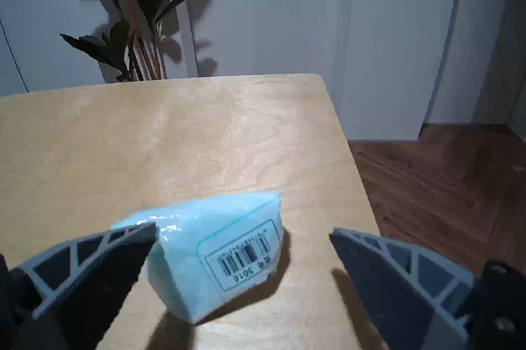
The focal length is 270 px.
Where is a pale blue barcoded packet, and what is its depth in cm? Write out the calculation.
Position in the image: (216, 248)
Opposite edges: (148, 277), (280, 197)
Span in pixels = √((280 − 148)² + (277 − 197)²) = 154 px
Actual span ≈ 7.5 cm
Distance = focal length × actual span ÷ span in pixels = 270 × 7.5 ÷ 154 = 13.1 cm
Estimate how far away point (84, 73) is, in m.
1.61
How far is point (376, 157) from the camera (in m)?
1.37
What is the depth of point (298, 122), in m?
0.28
